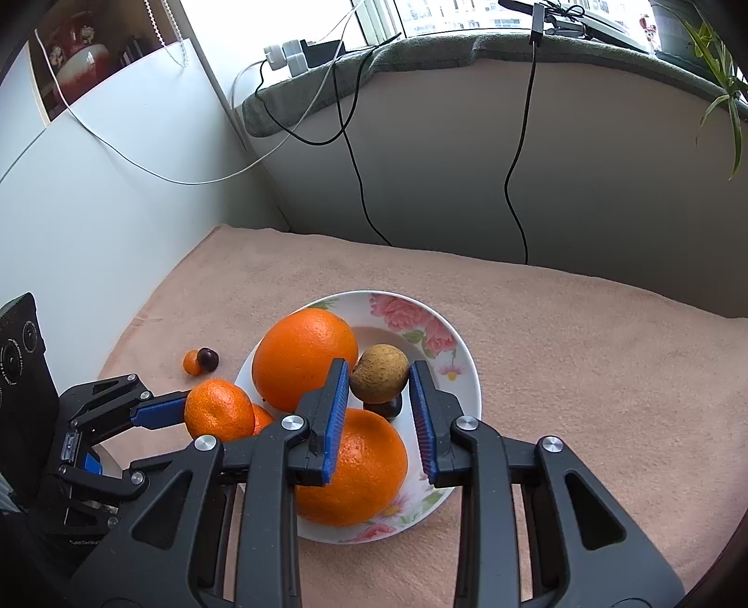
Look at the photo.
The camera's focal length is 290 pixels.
Prompt: To line the tiny orange fruit at pixel (216, 408) up vertically with the small tan fruit at pixel (380, 372) in the picture, must the tiny orange fruit at pixel (216, 408) slide to the left?
(a) no
(b) yes
Response: (a) no

Prompt: If some code reports x(the small tan fruit at pixel (380, 372)) > x(the tiny orange fruit at pixel (216, 408)) for this photo, which way across the image, left or right, does its x-axis run?
(a) right
(b) left
Response: (a) right

